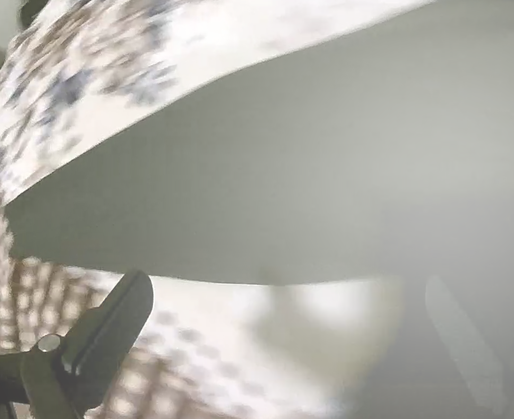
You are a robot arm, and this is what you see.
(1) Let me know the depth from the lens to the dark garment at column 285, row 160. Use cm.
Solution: approximately 21.2cm
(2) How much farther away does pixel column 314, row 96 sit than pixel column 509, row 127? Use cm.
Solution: approximately 5.5cm
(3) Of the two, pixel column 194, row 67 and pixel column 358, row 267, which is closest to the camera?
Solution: pixel column 358, row 267
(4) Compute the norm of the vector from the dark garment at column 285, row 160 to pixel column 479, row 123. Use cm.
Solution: approximately 13.0cm
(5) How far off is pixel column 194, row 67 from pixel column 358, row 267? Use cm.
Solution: approximately 21.5cm
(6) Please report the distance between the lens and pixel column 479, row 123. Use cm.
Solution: approximately 16.8cm
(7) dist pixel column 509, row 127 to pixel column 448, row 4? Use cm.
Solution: approximately 12.1cm
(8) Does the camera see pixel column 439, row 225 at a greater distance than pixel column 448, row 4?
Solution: no
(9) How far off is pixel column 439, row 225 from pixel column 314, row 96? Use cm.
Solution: approximately 11.9cm
